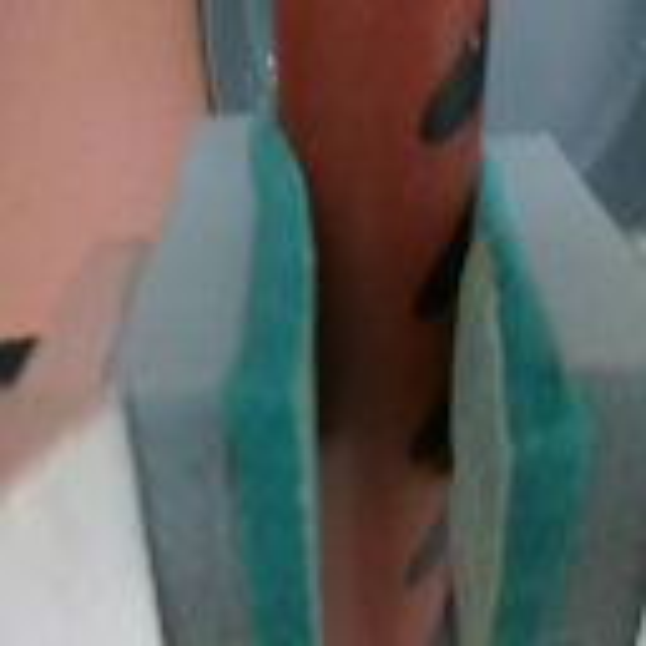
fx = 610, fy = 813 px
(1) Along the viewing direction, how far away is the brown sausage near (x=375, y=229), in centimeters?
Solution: It's 7.2 cm away.
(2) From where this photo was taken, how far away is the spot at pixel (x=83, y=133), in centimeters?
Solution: Somewhere near 15.6 cm.
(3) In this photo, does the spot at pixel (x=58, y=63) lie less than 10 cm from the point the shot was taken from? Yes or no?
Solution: no
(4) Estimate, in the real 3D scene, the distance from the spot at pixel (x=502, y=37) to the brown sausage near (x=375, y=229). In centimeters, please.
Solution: My estimate is 10.4 cm.
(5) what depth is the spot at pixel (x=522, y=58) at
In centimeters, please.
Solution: The spot at pixel (x=522, y=58) sits about 15.8 cm away.
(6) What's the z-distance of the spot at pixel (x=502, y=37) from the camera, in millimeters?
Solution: About 156 mm from the camera.
